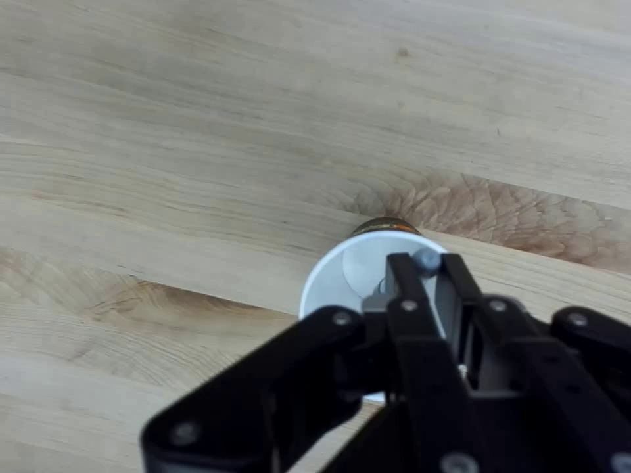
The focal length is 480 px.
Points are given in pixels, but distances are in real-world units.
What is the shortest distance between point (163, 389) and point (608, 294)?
0.337 meters

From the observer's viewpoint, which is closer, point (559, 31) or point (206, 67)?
point (559, 31)

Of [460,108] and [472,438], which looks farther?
[460,108]

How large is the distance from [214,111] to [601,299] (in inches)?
11.56

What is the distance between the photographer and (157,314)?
14.59 inches

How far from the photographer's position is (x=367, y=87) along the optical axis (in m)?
0.310

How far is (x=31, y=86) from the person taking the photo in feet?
1.118

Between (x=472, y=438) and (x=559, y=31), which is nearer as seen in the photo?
(x=472, y=438)

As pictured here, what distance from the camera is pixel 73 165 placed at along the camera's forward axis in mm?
350

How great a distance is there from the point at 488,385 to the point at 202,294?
27.5 centimetres

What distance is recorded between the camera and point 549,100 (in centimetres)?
29.7

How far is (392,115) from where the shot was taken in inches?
12.29

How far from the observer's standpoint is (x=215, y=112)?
0.328 metres

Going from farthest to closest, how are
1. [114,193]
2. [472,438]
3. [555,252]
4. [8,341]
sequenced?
[8,341]
[114,193]
[555,252]
[472,438]

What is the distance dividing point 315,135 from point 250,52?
2.66 inches

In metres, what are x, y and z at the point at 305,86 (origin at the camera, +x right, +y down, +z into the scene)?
(-0.006, -0.098, 0.315)

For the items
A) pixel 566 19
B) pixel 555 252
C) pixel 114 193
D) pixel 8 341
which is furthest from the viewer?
pixel 8 341

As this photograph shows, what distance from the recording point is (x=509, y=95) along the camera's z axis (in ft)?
0.983

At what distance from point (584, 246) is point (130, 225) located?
317mm

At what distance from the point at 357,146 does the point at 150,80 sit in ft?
0.477

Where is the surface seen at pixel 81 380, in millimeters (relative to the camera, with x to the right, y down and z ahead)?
(-186, 115, 394)

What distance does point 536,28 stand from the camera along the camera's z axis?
0.947 feet

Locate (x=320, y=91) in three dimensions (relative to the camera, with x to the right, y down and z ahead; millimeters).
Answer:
(3, -95, 315)
